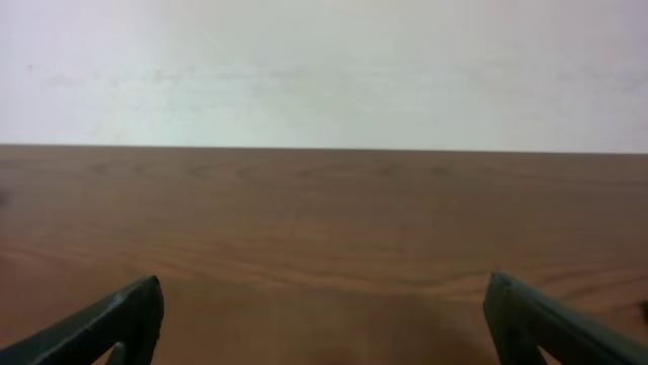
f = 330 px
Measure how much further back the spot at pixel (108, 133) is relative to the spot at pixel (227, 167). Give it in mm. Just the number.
109
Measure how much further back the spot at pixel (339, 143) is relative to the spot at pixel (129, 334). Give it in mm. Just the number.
521
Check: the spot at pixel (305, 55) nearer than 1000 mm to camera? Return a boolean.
True
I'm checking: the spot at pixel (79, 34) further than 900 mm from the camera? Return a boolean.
False
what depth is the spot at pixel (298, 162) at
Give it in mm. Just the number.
570
